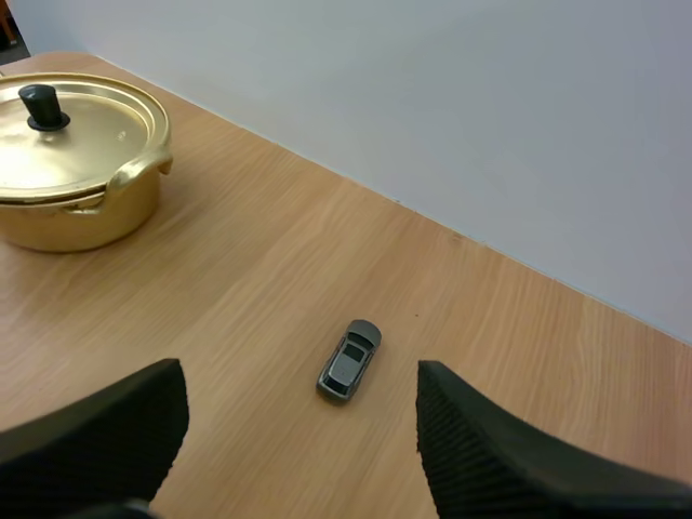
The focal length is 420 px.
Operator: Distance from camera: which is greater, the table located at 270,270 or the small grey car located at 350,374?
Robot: the table
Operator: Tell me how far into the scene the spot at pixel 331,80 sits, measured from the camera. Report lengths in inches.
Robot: approximately 15.3 inches
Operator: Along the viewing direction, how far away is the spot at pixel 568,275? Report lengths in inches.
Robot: approximately 15.6 inches
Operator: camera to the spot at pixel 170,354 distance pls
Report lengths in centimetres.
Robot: approximately 29.2 centimetres
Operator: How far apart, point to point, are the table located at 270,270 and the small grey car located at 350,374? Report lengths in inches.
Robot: approximately 4.8 inches
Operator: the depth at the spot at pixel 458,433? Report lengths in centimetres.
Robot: approximately 8.4 centimetres
